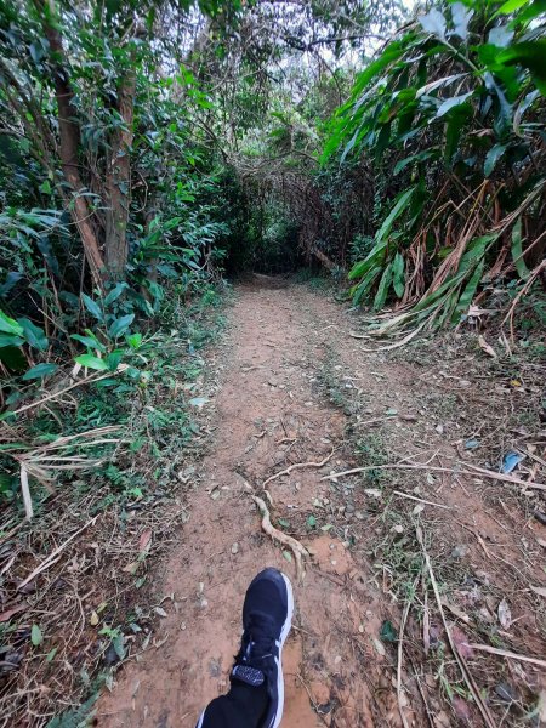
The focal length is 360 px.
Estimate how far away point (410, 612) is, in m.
1.251
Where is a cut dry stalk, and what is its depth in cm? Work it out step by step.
Pixel: (402, 653)
Endpoints: (404, 727), (419, 575)
Size in pixels = sqrt((419 - 404)**2 + (727 - 575)**2) = 153 px
True size ~ 50.9 cm
Distance from the camera = focal length * true size / size in pixels = 360 * 50.9 / 153 = 119.8 cm
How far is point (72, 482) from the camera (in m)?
1.716
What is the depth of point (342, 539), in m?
1.481
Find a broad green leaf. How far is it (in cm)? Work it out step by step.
Pixel: (518, 251)
Endpoints: (518, 217), (523, 279)
Size in pixels = sqrt((523 - 518)**2 + (279 - 217)**2) = 62 px
True size ~ 40.9 cm
Distance from the camera = focal length * true size / size in pixels = 360 * 40.9 / 62 = 237.5 cm
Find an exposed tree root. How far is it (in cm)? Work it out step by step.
Pixel: (282, 536)
Endpoints: (251, 495), (302, 579)
Size in pixels = sqrt((302 - 251)**2 + (579 - 495)**2) = 98 px
True size ~ 40.8 cm
Distance from the camera = focal length * true size / size in pixels = 360 * 40.8 / 98 = 149.9 cm
